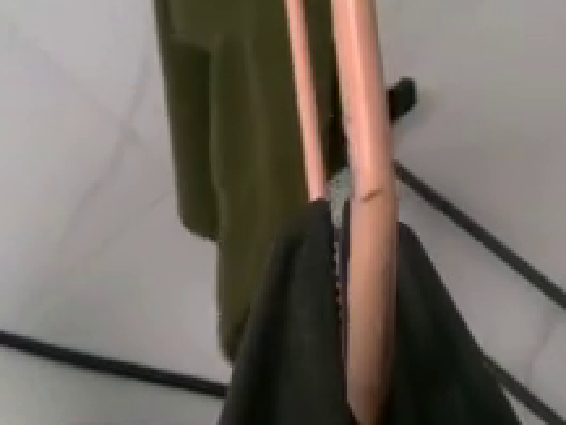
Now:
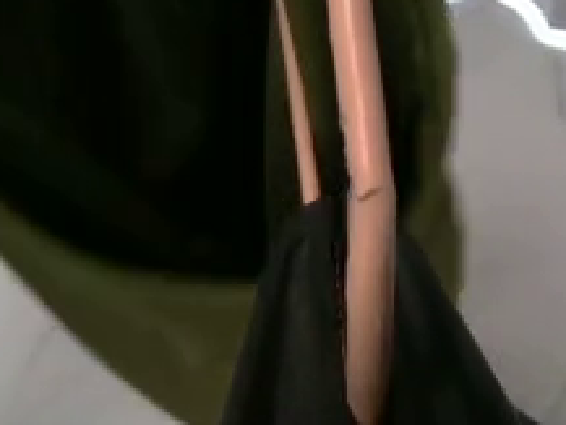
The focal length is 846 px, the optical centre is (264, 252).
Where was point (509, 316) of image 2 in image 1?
[534, 188]
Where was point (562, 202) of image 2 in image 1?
out of view
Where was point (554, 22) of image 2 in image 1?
out of view
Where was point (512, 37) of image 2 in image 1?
out of view
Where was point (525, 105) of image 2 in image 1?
out of view
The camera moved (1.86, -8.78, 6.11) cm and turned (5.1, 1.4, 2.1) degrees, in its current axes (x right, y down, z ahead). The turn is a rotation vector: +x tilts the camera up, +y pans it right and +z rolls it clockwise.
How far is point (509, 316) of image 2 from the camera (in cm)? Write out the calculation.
Match in image 1: (534, 188)
Lens distortion: small
With the camera's turn undone = (534, 188) rotated by (-5.1, -1.4, -2.1) degrees = (509, 254)
Disparity in y = 254 − 316 = -62 px
Pixels from centre = 254 − 252 = 2 px
Depth = (focal length × move down − pixels from centre × move ahead) / disparity = (846 × (-8.78) − 2 × 6.11) / (-62) = (-7427.88 − 12.22) / (-62) = -7440.1 / (-62) = 120.0 cm
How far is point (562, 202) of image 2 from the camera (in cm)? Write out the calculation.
Match in image 1: out of view, so can't triangulate
Depth by eye ≈ 127.5 cm
